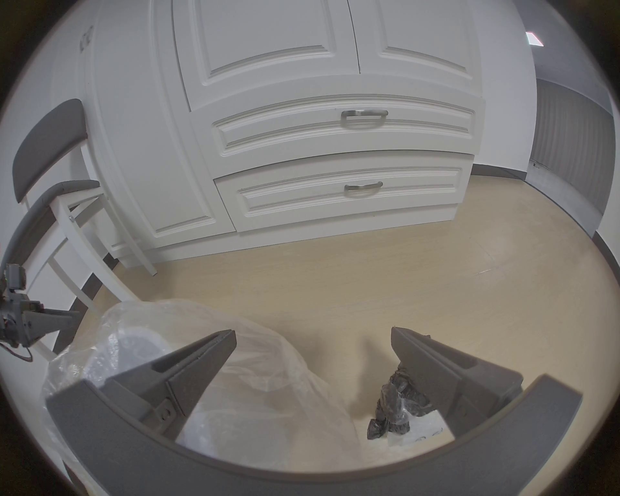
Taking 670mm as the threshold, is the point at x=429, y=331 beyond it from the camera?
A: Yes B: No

B

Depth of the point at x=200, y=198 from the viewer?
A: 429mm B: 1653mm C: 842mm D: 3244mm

A

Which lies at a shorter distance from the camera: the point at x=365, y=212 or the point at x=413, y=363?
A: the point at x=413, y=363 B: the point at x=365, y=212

A

